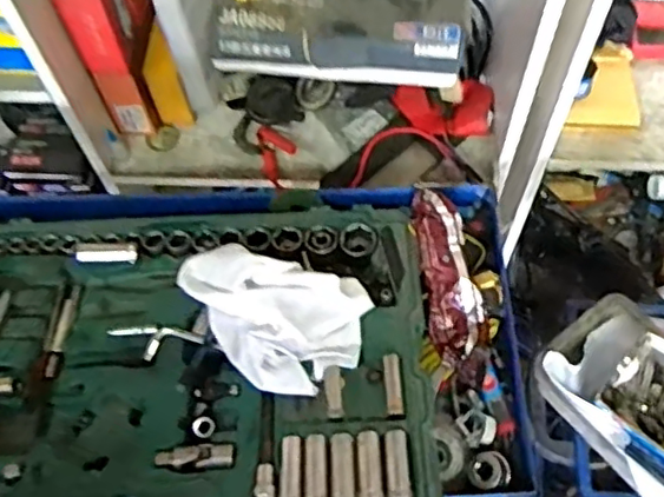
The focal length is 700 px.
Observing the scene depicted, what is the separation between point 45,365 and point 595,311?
25.09 inches

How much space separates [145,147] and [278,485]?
699 millimetres

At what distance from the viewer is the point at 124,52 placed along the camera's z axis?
1.043 m

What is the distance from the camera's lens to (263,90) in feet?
3.862

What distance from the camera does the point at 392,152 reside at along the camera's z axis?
115.2 centimetres

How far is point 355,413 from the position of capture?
71.2cm

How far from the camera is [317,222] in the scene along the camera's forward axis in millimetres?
864

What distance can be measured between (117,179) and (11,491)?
597 millimetres

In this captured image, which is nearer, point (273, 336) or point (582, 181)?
point (273, 336)

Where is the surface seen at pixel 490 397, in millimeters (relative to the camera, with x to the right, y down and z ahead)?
(173, 163, 767)

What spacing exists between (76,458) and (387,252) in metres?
0.380

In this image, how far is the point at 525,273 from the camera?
1445 mm

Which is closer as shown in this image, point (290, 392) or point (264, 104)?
point (290, 392)

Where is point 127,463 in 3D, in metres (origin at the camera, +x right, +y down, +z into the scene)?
(-0.191, 0.202, 0.687)

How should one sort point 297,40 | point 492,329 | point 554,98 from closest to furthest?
point 297,40, point 492,329, point 554,98

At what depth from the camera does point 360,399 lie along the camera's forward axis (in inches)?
28.34

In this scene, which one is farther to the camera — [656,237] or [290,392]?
[656,237]

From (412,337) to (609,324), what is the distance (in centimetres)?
29.2

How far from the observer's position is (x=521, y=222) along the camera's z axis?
1.220 meters

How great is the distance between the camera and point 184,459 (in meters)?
0.671

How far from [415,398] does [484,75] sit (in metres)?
0.680

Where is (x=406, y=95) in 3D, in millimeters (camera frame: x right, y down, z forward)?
(121, -249, 1129)

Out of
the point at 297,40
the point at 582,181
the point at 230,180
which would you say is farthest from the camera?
the point at 582,181
